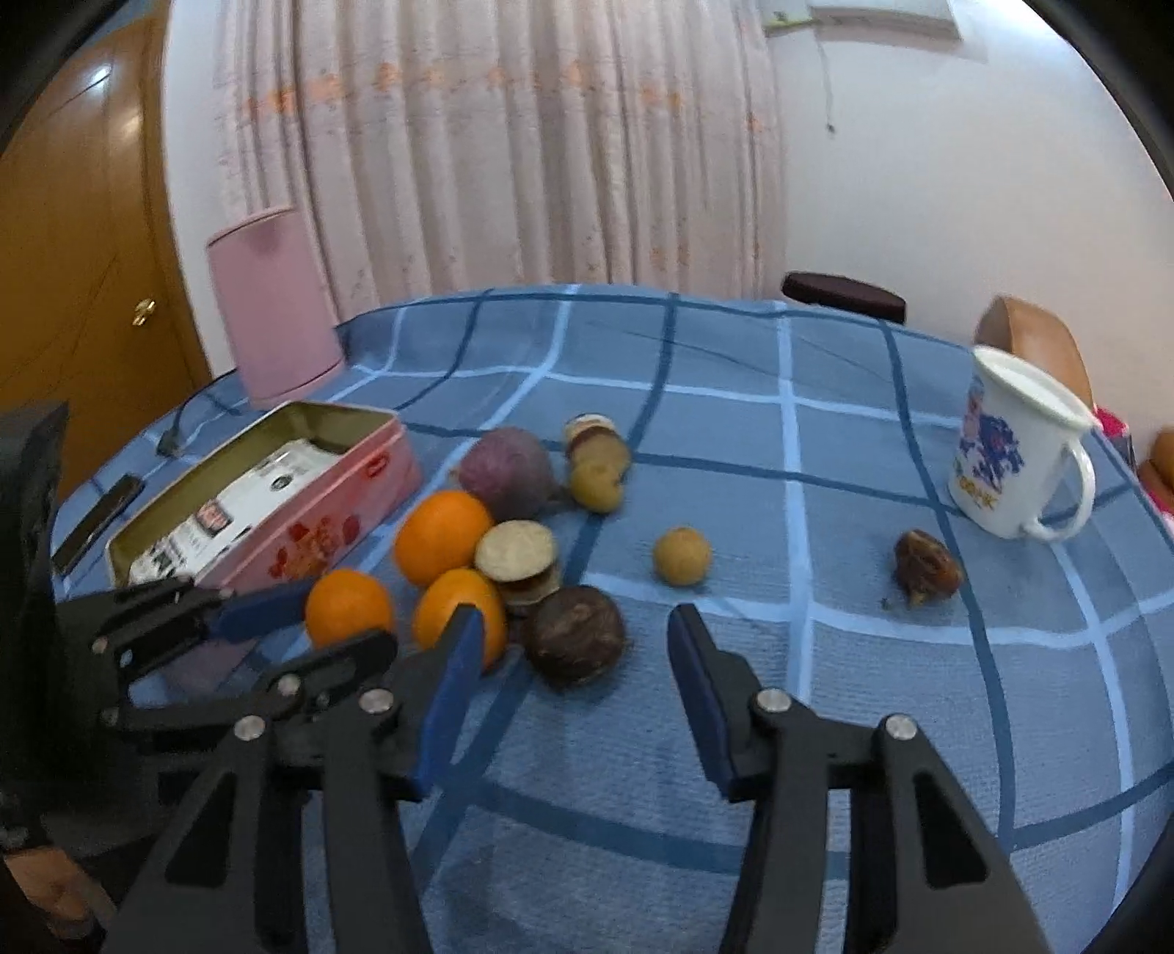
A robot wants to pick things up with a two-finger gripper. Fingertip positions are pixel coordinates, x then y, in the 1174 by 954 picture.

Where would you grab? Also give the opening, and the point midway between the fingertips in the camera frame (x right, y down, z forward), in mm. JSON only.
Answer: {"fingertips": [[628, 561], [732, 572]], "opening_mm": 47, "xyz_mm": [48, 29, 195]}

